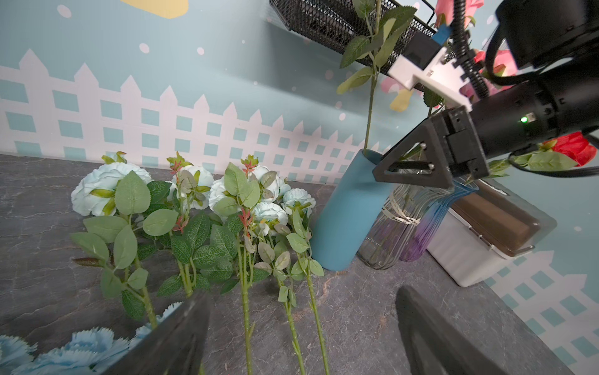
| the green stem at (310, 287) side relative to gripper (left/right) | right |
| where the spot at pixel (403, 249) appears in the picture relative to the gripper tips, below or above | above |
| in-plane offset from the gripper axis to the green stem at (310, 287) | right: 1 centimetre; down: 20 centimetres |
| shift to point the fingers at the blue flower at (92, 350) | left: 18 centimetres; down: 11 centimetres |
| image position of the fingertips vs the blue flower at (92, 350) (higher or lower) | higher |
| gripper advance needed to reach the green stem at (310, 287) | 16 centimetres |
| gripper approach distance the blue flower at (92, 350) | 4 centimetres |
